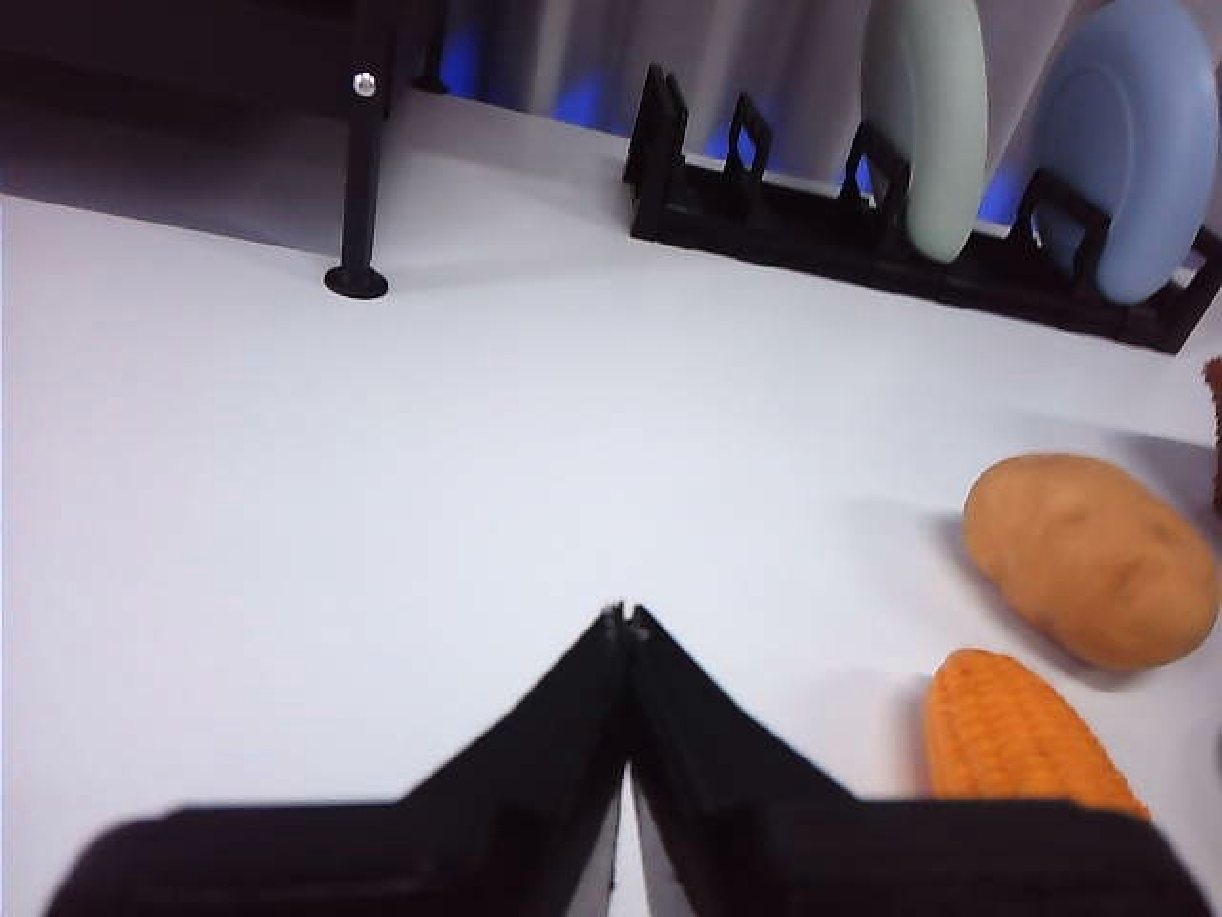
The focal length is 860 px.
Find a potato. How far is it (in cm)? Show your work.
Location: (1093, 558)
Endpoints: (1037, 628), (1145, 489)
Apparent size = √((1145 - 1037)² + (628 - 489)²) = 176 px
True size ≈ 6.1 cm
Depth = focal length · true size / apparent size = 860 · 6.1 / 176 = 29.8 cm
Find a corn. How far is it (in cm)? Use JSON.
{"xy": [1003, 736], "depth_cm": 22.6}
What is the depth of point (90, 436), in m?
0.292
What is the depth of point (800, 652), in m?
0.292
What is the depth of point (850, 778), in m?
0.256
